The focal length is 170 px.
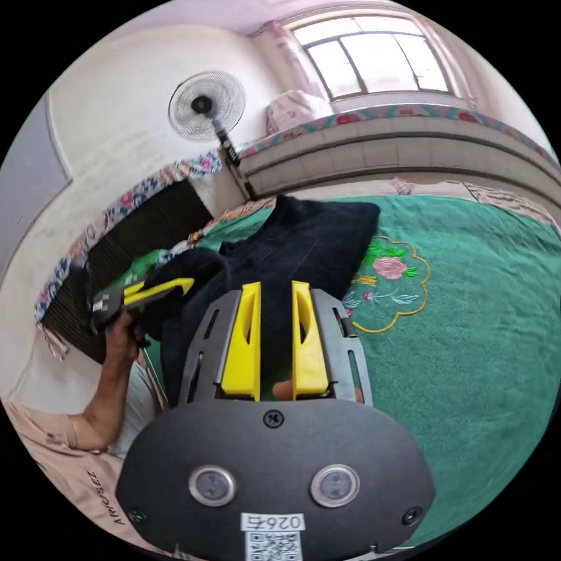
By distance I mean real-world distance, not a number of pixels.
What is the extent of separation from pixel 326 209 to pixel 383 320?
309mm

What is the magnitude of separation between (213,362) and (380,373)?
19.7cm

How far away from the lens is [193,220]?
44.40 inches

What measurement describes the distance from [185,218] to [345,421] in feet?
4.397

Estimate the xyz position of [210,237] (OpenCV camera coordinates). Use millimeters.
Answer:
(-386, -242, 889)

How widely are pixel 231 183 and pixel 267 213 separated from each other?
3.330 ft

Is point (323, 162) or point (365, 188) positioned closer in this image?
point (365, 188)

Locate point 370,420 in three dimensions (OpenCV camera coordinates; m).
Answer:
(0.030, 0.045, 0.040)

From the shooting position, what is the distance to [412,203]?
1.257ft

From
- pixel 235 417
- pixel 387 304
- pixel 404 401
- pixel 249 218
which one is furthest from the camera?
pixel 249 218

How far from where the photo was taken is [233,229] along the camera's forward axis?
2.598 feet

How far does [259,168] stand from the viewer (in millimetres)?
1316

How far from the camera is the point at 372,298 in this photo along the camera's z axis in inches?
9.79

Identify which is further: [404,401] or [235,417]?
[404,401]

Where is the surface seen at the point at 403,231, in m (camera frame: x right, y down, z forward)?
(0.283, -0.117, 0.331)

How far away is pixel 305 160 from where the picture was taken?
112.2cm

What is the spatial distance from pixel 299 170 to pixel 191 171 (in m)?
0.832

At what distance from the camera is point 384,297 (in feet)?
0.785

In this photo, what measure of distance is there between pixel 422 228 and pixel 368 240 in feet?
0.511

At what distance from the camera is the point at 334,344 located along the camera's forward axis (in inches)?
2.88

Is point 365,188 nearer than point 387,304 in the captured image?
No

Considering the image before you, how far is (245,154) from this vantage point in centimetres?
125.5

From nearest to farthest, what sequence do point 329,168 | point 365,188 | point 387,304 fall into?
point 387,304, point 365,188, point 329,168
